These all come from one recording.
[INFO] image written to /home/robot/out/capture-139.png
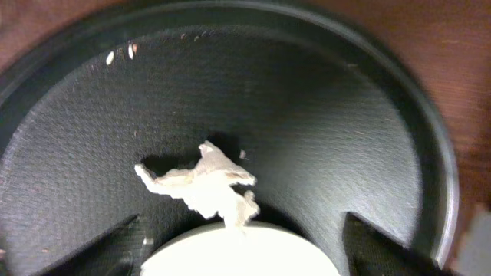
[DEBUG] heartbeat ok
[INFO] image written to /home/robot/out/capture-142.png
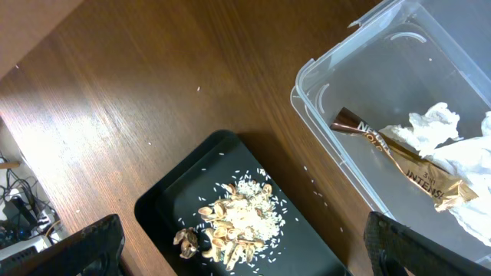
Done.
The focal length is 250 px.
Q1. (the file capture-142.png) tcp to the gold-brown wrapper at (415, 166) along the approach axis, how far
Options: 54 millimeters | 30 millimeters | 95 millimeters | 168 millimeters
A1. 168 millimeters

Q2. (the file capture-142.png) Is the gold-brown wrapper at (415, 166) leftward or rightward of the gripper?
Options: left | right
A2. right

